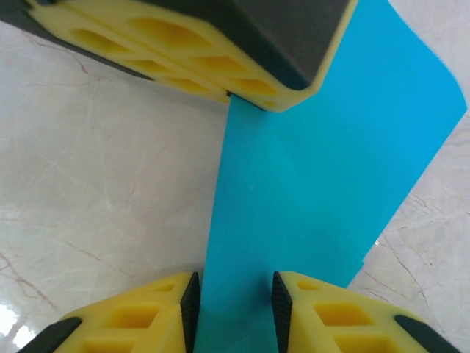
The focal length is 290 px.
After going 3 inches forward, am I still short of the teal paper at (316,176)?
A) No
B) Yes
A) No
gripper to the teal paper at (316,176): go left or go right?
A) left
B) right
B) right
In its own camera frame, must the tool tip rise or drop to point straight at the teal paper at (316,176)?
A) down
B) up
B) up
